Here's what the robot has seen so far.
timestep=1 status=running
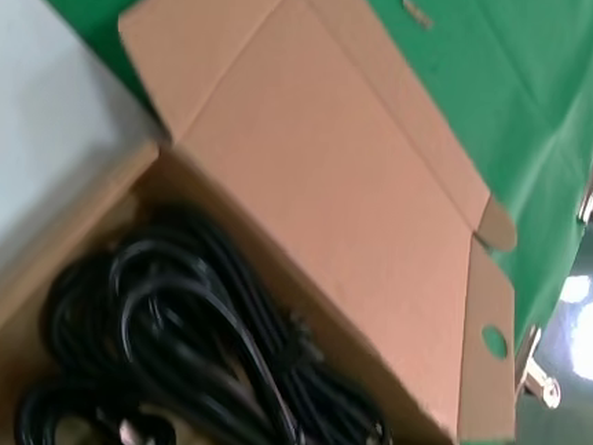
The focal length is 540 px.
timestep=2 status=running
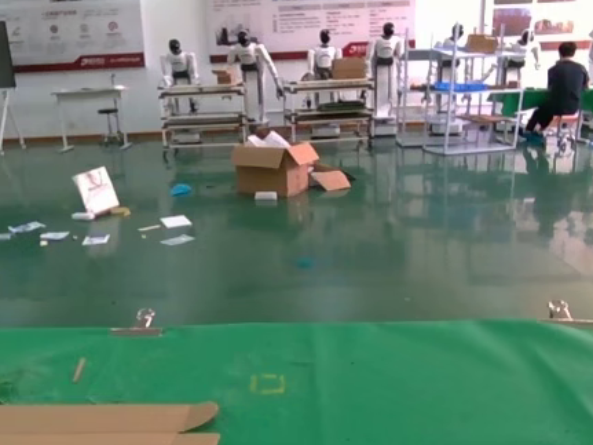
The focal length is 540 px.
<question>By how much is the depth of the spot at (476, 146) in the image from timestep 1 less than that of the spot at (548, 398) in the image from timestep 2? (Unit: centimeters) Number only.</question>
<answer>13</answer>
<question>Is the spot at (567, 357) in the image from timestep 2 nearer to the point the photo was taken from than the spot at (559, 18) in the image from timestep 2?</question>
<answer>yes</answer>
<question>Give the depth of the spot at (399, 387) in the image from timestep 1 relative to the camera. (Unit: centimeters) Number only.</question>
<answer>29</answer>
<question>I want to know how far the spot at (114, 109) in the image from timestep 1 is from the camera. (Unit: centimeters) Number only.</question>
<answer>26</answer>
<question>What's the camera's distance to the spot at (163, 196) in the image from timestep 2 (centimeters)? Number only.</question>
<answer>475</answer>
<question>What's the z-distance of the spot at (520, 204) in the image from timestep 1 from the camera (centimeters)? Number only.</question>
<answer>49</answer>
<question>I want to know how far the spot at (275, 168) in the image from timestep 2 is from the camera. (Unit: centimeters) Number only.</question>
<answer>428</answer>
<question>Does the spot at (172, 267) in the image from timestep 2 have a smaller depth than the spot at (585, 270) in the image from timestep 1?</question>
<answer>no</answer>
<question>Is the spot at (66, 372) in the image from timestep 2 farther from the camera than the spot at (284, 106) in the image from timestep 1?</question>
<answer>yes</answer>
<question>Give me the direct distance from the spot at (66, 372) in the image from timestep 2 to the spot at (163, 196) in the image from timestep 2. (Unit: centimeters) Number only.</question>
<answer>422</answer>
